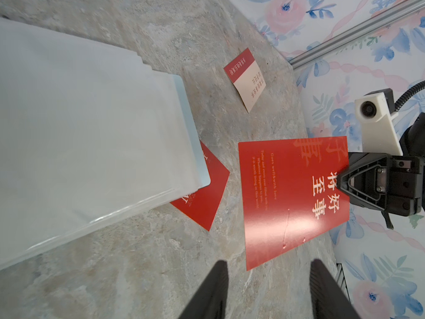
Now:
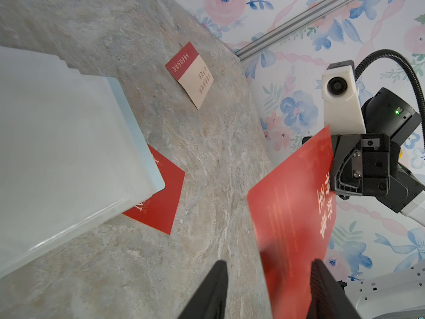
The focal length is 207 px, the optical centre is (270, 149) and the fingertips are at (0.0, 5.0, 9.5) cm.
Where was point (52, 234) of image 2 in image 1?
[110, 211]
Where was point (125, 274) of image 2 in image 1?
[165, 262]
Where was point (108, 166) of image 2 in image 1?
[163, 156]
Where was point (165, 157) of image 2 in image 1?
[214, 155]
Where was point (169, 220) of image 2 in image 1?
[210, 216]
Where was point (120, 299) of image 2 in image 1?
[157, 286]
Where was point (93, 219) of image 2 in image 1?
[145, 204]
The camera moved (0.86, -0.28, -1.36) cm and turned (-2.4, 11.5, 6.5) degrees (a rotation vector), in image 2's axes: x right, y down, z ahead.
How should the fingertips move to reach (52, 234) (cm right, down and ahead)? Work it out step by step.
In image 1: (110, 211)
Lens distortion: small
Corrected for the turn = (110, 211) rotated by (2.4, -11.5, -6.5) degrees = (44, 237)
Parallax in x = 44 - 52 = -8 px, too small to triangulate
Estimated depth ~ 15.4 cm
Right of the camera ~ -16.2 cm
Down from the camera ~ 5.9 cm
From the fingertips = (right, down, depth) - fingertips = (-16.2, 5.9, 15.4) - (0.0, 5.0, 9.5) = (-16.2, 0.9, 5.9) cm
Would closing now pinch that exact spot? no
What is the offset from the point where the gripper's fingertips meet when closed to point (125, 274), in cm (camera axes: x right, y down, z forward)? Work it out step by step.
In image 1: (165, 262)
Lens distortion: small
Corrected for the turn = (165, 262) rotated by (2.4, -11.5, -6.5) degrees = (125, 279)
Parallax in y = 279 - 274 = 5 px, too small to triangulate
Estimated depth ~ 20.4 cm
Right of the camera ~ -14.3 cm
Down from the camera ~ 11.5 cm
From the fingertips = (right, down, depth) - fingertips = (-14.3, 11.5, 20.4) - (0.0, 5.0, 9.5) = (-14.3, 6.5, 10.9) cm
Would closing now pinch that exact spot? no
